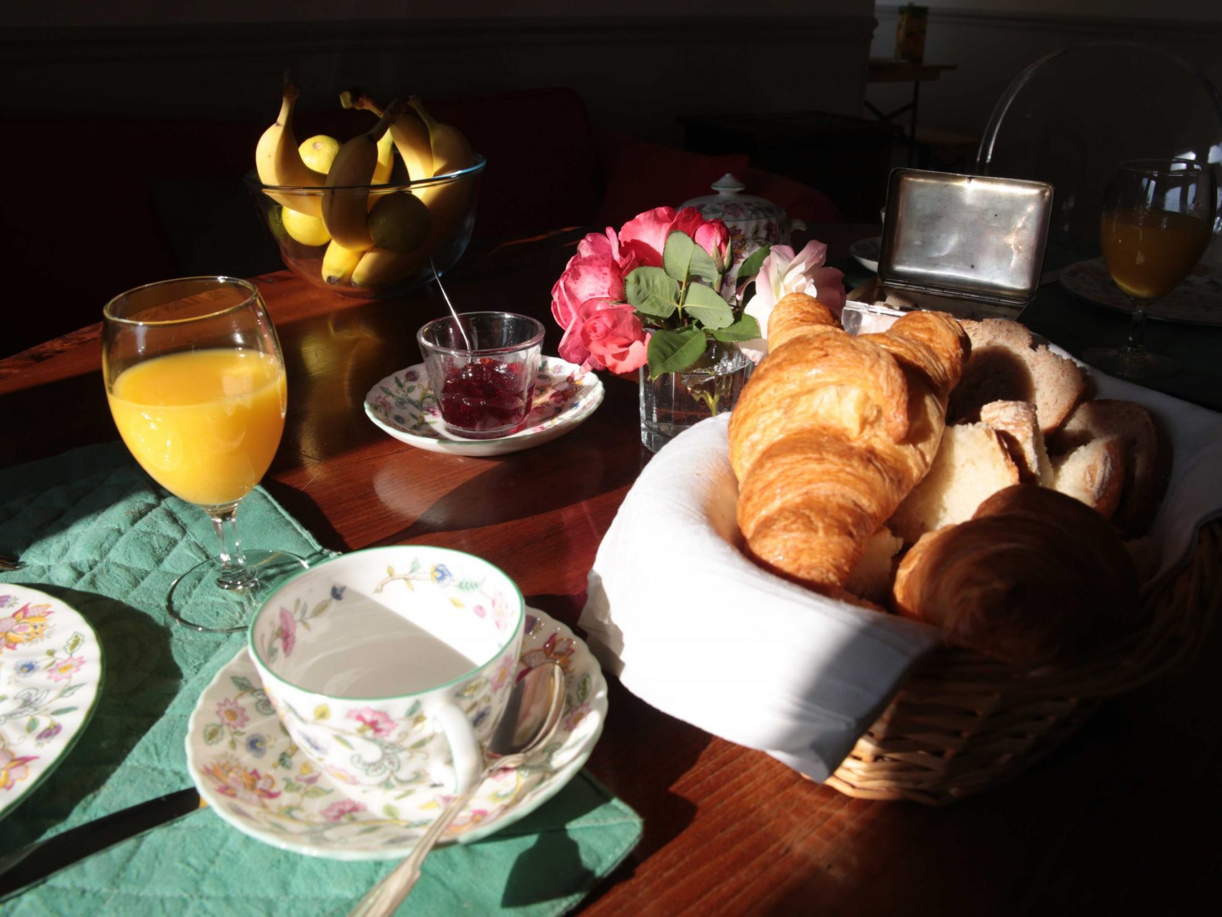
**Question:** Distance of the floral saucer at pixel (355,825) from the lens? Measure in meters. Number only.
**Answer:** 0.414

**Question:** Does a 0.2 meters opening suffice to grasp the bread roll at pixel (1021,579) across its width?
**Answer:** Yes.

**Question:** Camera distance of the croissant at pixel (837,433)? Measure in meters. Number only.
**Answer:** 0.502

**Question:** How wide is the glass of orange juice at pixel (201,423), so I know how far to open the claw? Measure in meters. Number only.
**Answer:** 0.075

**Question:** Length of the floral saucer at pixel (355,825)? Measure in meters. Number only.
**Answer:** 0.139

